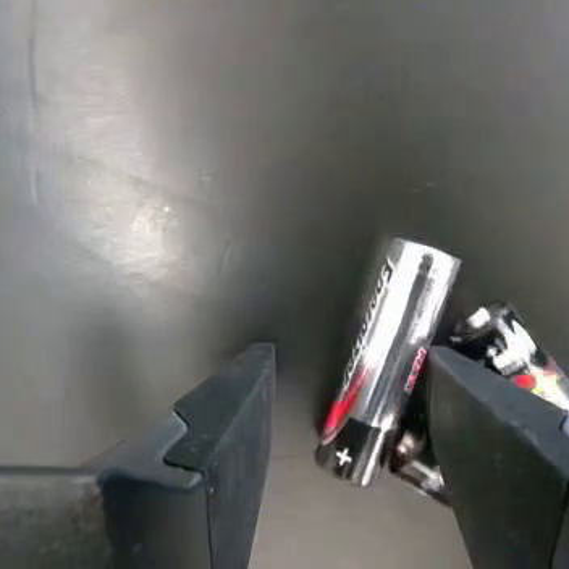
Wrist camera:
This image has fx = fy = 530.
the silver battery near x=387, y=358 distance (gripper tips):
0.9 cm
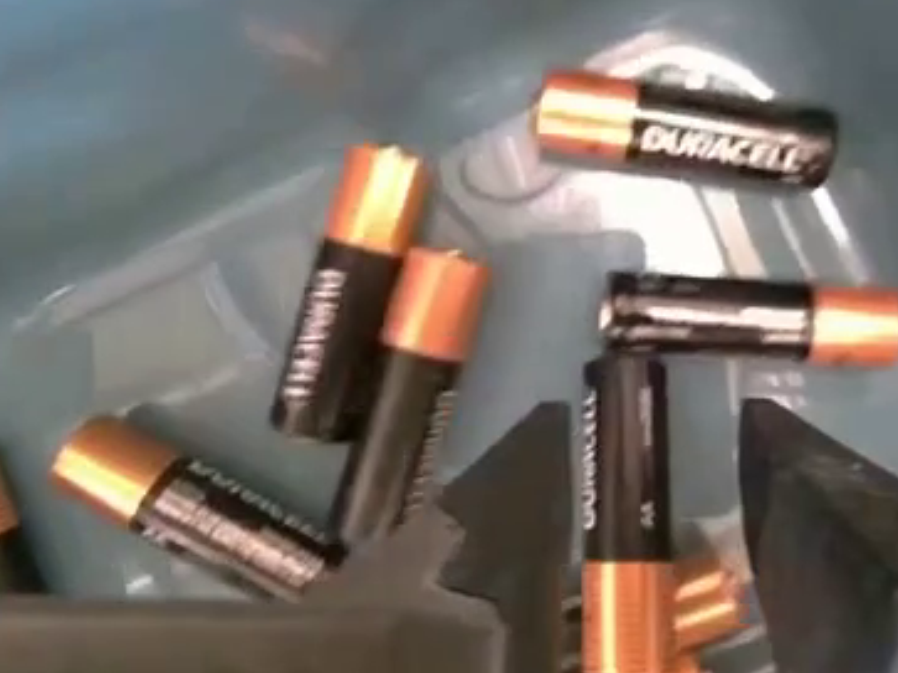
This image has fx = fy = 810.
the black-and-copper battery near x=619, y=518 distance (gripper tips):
1.8 cm
